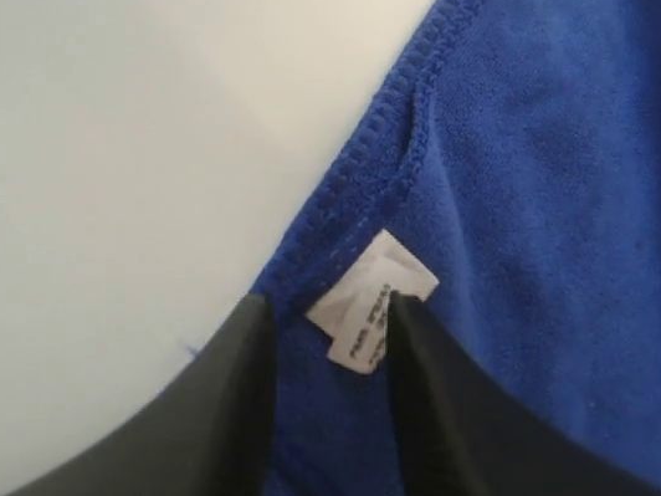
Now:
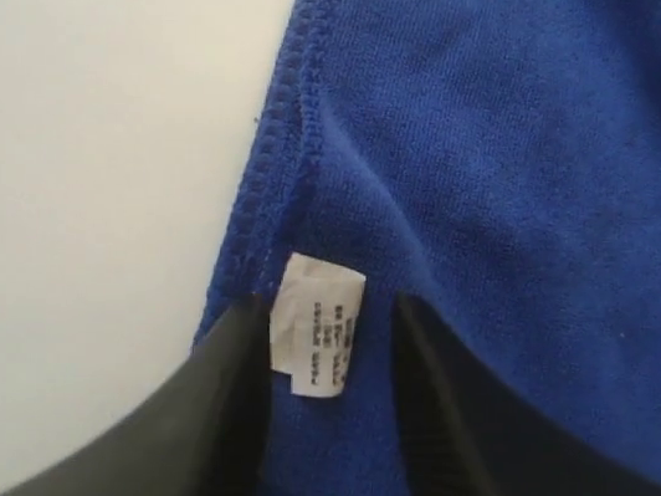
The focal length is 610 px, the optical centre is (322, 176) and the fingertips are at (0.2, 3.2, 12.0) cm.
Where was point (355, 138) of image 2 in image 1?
[446, 149]
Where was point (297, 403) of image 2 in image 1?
[329, 368]
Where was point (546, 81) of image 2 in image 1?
[597, 165]
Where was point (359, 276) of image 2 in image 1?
[431, 275]
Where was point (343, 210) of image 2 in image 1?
[420, 207]
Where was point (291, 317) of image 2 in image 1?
[358, 287]
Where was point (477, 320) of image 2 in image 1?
[491, 348]
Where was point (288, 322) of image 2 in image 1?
[354, 291]
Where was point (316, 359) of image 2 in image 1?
[363, 335]
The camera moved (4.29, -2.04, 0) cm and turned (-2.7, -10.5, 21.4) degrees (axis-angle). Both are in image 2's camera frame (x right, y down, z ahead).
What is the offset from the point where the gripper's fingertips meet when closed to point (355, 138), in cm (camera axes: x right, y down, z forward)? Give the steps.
Match in image 1: (446, 149)
Lens distortion: small
Corrected for the turn = (446, 149) rotated by (2.7, 10.5, -21.4) degrees = (541, 51)
Shift in x = 541 - 355 = 186 px
Pixels from centre = 541 - 322 = 219 px
Depth = (focal length * move right - pixels from centre * move ahead) / shift = (610 * 4.29 - 219 * 0) / 186 = (2616.9 - 0) / 186 = 2616.9 / 186 = 14.1 cm
Right of the camera = (x - centre x) * depth / focal length = (355 - 322) * 14.1 / 610 = 0.8 cm
Down from the camera = (y - centre y) * depth / focal length = (138 - 176) * 14.1 / 610 = -0.9 cm
From the fingertips = (right, down, depth) - fingertips = (0.8, -0.9, 14.1) - (0.2, 3.2, 12.0) = (0.6, -4.1, 2.1) cm
If I closed now, would that point be between the fingertips? no
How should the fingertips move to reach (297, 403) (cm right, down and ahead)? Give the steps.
Match in image 1: (329, 368)
Lens distortion: small
Corrected for the turn = (329, 368) rotated by (2.7, 10.5, -21.4) degrees = (505, 306)
Shift in x = 505 - 297 = 208 px
Pixels from centre = 505 - 322 = 183 px
Depth = (focal length * move right - pixels from centre * move ahead) / shift = (610 * 4.29 - 183 * 0) / 208 = (2616.9 - 0) / 208 = 2616.9 / 208 = 12.6 cm
Right of the camera = (x - centre x) * depth / focal length = (297 - 322) * 12.6 / 610 = -0.5 cm
Down from the camera = (y - centre y) * depth / focal length = (403 - 176) * 12.6 / 610 = 4.7 cm
From the fingertips = (right, down, depth) - fingertips = (-0.5, 4.7, 12.6) - (0.2, 3.2, 12.0) = (-0.7, 1.5, 0.6) cm
If I closed now, would that point be between the fingertips? maybe
